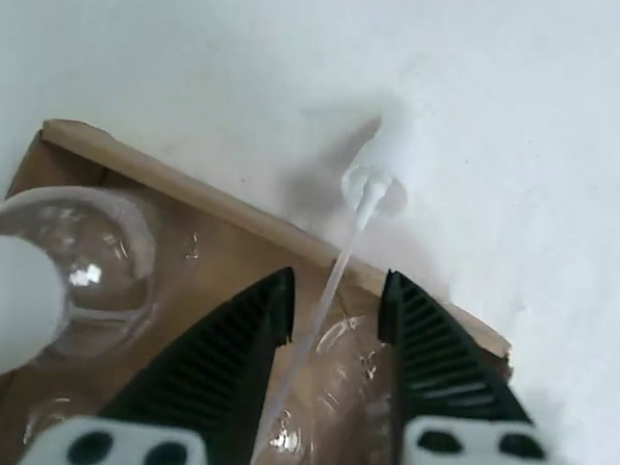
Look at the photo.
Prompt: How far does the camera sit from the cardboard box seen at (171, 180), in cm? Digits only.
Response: 14.8

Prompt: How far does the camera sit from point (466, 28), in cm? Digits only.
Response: 19.3

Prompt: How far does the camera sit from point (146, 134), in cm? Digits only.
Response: 19.2

